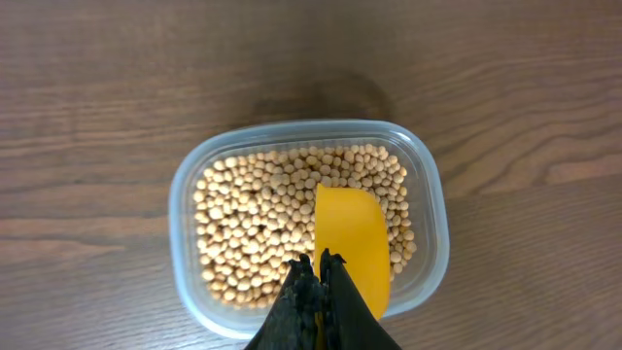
Give the depth of the point at (x=603, y=254) relative to the camera.
A) 100 centimeters B) 16 centimeters C) 29 centimeters D) 54 centimeters
C)
Give the depth of the point at (x=567, y=334) relative to the camera.
A) 28 centimeters B) 57 centimeters C) 7 centimeters D) 14 centimeters
A)
Give the depth of the point at (x=326, y=304) relative to the camera.
A) 5 centimeters B) 10 centimeters C) 15 centimeters D) 7 centimeters
D)
Give the depth of the point at (x=500, y=165) relative to the camera.
A) 14 centimeters B) 29 centimeters
B)
Give the depth of the point at (x=307, y=98) relative to the camera.
A) 27 centimeters B) 8 centimeters C) 15 centimeters D) 47 centimeters
A)
Give the depth of the point at (x=346, y=65) relative to the camera.
A) 39 centimeters B) 56 centimeters C) 28 centimeters D) 19 centimeters
C)
Q: distance between the point at (x=523, y=300) and the point at (x=307, y=98)?
A) 26 centimeters B) 12 centimeters C) 122 centimeters D) 56 centimeters
A)
